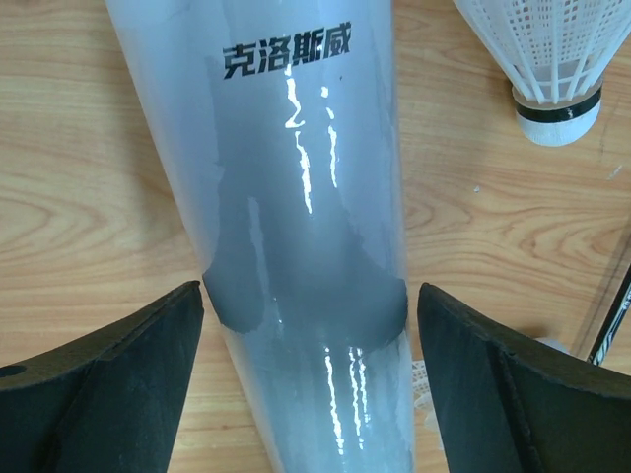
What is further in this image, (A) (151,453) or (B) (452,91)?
(B) (452,91)

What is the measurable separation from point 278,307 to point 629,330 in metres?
0.230

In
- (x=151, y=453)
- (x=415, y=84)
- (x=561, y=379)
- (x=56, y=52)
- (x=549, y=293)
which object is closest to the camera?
(x=561, y=379)

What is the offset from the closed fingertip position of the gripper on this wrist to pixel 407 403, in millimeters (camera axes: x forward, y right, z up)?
(3, 35, -41)

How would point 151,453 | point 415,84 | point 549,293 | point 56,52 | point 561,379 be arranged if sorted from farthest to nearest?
point 549,293, point 415,84, point 56,52, point 151,453, point 561,379

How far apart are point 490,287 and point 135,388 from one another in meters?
0.170

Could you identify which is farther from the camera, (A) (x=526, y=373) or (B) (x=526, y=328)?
(B) (x=526, y=328)

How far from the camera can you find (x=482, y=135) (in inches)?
6.57

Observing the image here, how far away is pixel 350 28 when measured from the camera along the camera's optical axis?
90 mm

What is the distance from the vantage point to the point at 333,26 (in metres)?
0.087

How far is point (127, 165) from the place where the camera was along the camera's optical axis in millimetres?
150

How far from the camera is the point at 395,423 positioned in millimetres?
148

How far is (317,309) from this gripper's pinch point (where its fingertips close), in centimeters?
3.3

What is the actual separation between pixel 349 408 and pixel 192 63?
110 millimetres

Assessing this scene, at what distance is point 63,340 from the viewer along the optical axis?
18.2cm

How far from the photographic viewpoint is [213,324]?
0.192 meters

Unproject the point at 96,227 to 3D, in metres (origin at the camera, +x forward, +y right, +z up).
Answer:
(0.160, -0.083, 0.004)

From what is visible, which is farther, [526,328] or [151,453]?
[526,328]

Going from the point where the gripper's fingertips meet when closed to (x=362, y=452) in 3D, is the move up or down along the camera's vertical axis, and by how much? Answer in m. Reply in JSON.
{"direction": "down", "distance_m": 0.056}

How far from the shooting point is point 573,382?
68mm

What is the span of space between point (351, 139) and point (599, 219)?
15.9cm

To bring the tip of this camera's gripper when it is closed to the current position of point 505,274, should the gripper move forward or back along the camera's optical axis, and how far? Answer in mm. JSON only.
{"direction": "forward", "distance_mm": 55}

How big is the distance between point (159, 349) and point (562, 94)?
0.140 meters

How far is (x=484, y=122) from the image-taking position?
164mm

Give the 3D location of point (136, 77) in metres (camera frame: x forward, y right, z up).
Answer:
(0.097, -0.041, 0.036)

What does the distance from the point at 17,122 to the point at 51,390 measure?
112 mm

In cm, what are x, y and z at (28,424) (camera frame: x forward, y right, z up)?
(5.8, -4.0, -2.6)
